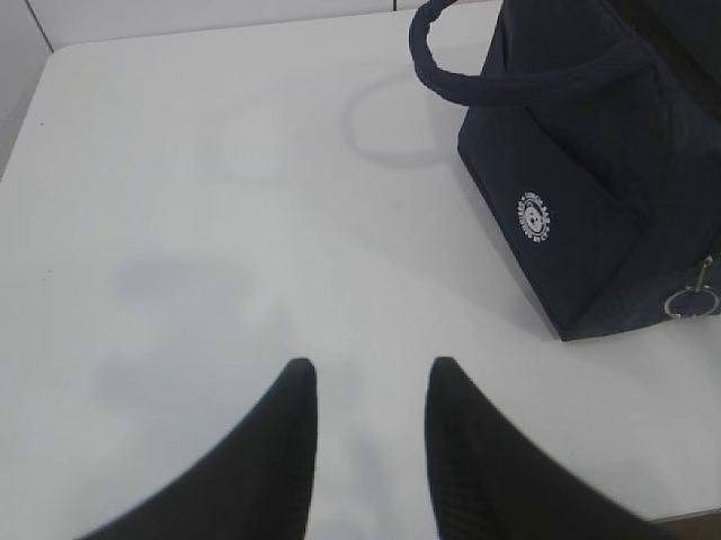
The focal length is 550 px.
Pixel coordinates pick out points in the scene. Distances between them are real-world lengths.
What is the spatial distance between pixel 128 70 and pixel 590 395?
57.8cm

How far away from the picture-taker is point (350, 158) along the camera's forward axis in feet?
1.722

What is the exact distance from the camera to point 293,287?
445 mm

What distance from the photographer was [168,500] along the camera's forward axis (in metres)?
0.069

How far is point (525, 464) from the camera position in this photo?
7.8cm

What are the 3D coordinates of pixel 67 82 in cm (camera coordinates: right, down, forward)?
(-33.1, -19.1, 63.1)

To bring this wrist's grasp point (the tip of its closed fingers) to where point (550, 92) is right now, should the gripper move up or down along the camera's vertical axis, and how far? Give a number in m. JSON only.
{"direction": "up", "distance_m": 0.119}

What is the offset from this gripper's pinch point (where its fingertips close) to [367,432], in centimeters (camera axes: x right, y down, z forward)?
(0.3, 9.0, 25.3)

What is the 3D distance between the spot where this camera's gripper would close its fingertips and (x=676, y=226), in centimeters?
24.8

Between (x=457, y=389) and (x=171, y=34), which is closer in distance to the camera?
(x=457, y=389)

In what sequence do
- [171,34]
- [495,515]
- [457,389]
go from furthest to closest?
[171,34], [457,389], [495,515]

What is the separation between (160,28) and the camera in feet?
2.211

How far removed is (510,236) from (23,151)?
490mm

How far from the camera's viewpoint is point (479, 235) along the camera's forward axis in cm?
46.0

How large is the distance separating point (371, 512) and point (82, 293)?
29.1 centimetres

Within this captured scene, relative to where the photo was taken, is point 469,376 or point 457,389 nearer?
point 457,389

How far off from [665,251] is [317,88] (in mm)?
392

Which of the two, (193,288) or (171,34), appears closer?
(193,288)

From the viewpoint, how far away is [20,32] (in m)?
0.639

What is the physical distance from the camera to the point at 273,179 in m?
0.517

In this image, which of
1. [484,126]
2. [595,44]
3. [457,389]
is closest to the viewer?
[457,389]

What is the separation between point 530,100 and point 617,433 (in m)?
0.220

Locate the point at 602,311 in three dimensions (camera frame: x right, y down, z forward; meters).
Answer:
(0.157, 0.039, 0.363)

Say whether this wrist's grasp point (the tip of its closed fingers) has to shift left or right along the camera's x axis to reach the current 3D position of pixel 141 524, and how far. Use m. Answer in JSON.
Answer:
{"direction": "left", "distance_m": 0.027}

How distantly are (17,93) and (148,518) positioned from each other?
2.383ft

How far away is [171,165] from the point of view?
53.8cm

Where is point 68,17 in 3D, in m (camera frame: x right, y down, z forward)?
(-0.341, -0.274, 0.653)
